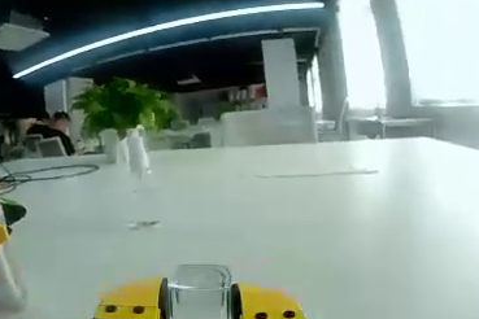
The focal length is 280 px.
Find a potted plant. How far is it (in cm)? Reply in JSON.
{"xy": [122, 108], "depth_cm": 88.3}
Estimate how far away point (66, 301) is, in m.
0.169
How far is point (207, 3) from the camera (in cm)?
359.4
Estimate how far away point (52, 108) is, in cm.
489.1
